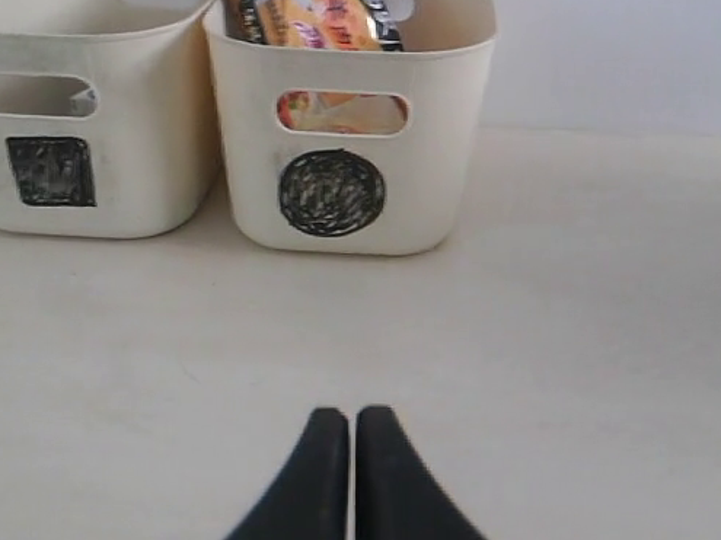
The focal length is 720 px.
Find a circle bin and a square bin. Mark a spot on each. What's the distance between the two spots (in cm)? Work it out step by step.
Circle bin: pixel (331, 191), depth ≈ 45.8 cm
Square bin: pixel (51, 171), depth ≈ 46.5 cm
Offset across the image ≈ 18.1 cm
Depth offset = 46.5 - 45.8 = 0.7 cm
Total distance = sqrt(offset across the image^2 + depth offset^2) = sqrt(18.1^2 + 0.7^2) = 18.1 cm
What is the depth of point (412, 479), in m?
0.091
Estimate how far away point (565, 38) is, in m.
0.623
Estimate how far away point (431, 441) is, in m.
0.355
